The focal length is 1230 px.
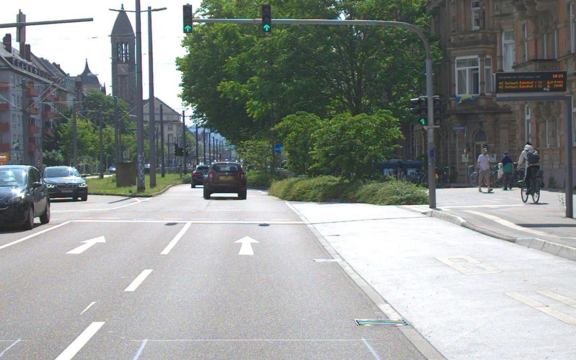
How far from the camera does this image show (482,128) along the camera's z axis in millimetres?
74400

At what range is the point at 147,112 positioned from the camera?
5679 centimetres

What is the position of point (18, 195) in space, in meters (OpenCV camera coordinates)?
(-6.13, 0.35, 28.00)

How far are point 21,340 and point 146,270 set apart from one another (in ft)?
23.5

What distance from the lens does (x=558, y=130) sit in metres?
54.6

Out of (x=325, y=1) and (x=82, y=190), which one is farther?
(x=325, y=1)

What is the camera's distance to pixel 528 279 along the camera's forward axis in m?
15.4

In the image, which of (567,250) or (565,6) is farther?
(565,6)

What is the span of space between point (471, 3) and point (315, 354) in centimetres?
6660

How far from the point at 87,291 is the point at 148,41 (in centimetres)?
4254

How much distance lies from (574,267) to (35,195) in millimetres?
15059

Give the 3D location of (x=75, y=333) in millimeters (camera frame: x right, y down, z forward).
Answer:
(-1950, 1398, 11277)

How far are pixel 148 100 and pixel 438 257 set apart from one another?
127ft

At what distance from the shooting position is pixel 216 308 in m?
13.2

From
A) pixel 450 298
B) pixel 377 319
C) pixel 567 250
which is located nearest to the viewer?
pixel 377 319

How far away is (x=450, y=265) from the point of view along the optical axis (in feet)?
58.6

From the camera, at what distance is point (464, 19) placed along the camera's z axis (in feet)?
242

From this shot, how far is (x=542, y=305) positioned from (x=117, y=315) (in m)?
4.38

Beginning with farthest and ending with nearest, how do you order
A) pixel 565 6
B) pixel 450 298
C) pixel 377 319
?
pixel 565 6 → pixel 450 298 → pixel 377 319

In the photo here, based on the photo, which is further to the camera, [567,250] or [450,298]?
[567,250]

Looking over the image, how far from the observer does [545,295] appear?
1363cm

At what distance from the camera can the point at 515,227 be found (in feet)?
82.2

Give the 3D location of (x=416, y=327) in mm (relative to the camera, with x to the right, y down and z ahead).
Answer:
(1214, 1382, 11592)
